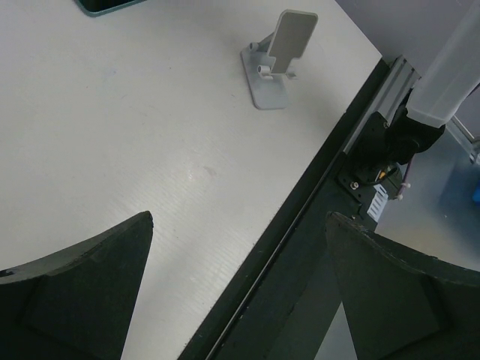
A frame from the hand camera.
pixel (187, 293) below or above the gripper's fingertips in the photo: below
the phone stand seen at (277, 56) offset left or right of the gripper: right by 0.054 m
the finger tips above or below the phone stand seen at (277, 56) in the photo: below
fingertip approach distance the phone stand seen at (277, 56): 0.339 m
